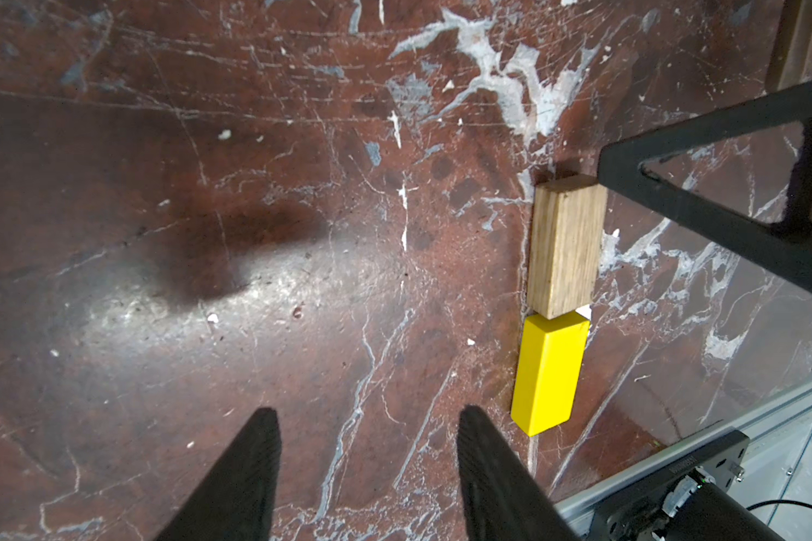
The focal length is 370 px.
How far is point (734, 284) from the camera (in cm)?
27.2
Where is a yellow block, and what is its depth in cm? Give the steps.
Position in the image: (555, 339)
Edge pixels: (538, 432), (558, 316)
Size in pixels = sqrt((558 - 538)^2 + (432 - 316)^2) = 118 px
True size ≈ 6.3 cm
Depth = focal length * true size / size in pixels = 370 * 6.3 / 118 = 19.8 cm
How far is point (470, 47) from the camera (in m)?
0.136
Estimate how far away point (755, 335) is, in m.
0.314
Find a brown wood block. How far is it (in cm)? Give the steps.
Position in the image: (570, 200)
Edge pixels: (558, 315), (572, 176)
Size in pixels = sqrt((572 - 558)^2 + (315 - 176)^2) = 140 px
True size ≈ 6.2 cm
Depth = focal length * true size / size in pixels = 370 * 6.2 / 140 = 16.4 cm
